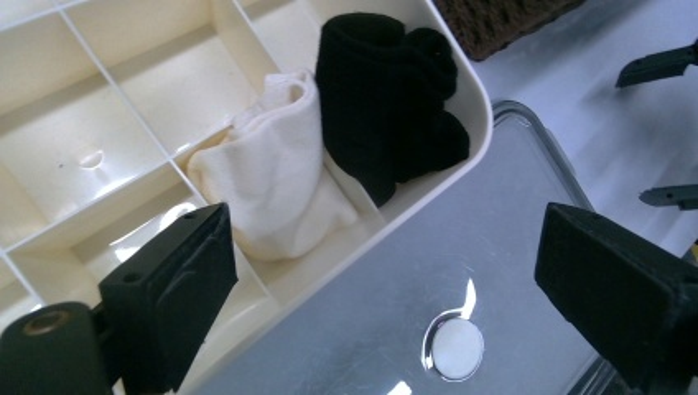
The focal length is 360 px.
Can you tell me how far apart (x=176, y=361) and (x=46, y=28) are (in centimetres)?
13.4

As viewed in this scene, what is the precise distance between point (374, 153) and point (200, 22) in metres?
0.116

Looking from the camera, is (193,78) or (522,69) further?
(522,69)

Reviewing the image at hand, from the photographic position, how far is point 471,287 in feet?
0.741

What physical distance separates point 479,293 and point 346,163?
13.8 cm

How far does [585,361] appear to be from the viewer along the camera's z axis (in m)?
0.251

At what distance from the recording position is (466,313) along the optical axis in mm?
223

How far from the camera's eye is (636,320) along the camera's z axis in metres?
0.064

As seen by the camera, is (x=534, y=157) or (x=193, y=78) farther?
(x=534, y=157)

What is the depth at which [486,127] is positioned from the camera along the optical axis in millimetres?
148

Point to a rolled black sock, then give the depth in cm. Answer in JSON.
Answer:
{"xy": [387, 99], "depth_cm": 13.3}

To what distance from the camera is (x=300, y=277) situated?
133 millimetres

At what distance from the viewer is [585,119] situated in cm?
27.5

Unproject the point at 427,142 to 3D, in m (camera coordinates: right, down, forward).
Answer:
(0.035, -0.025, 0.159)

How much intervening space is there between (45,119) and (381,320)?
0.631 ft

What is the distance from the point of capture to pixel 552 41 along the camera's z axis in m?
0.271

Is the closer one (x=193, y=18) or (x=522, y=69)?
(x=193, y=18)

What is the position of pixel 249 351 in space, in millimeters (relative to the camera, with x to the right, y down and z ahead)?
(-50, 77, 179)

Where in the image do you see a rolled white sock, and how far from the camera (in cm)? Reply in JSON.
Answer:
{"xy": [272, 190], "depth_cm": 13.7}
